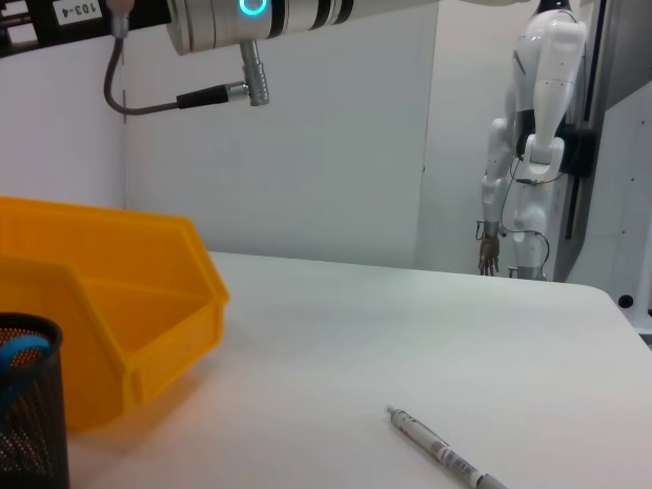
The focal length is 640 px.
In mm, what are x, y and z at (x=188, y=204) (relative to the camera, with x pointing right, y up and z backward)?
(-187, 55, -872)

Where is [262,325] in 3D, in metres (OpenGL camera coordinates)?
(-0.061, -0.078, -0.611)

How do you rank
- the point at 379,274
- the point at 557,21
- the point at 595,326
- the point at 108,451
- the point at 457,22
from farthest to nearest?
the point at 457,22
the point at 557,21
the point at 379,274
the point at 595,326
the point at 108,451

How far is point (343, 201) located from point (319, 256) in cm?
8.2

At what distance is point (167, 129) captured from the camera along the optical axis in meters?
0.85

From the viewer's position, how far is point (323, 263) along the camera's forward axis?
2.671 ft

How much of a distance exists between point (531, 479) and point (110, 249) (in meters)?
0.35

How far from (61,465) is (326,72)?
592 millimetres

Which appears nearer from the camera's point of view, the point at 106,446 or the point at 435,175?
the point at 106,446

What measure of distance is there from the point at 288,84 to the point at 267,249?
0.22 metres

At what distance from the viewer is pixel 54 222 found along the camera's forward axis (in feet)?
1.73

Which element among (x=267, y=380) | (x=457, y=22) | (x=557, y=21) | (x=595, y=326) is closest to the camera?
(x=267, y=380)

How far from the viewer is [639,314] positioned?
1.97 meters

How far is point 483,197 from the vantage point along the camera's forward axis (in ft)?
7.64

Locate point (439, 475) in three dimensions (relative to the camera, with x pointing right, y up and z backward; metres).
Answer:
(0.069, -0.141, -0.393)

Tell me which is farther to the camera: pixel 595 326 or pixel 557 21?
pixel 557 21

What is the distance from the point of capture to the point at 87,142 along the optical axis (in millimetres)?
768

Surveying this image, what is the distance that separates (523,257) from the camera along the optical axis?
1.81 meters

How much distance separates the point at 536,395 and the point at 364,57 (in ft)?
1.52

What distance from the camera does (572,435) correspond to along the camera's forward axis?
446 millimetres

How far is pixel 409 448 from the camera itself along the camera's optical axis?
1.379 ft

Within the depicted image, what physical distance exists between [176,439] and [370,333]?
233mm
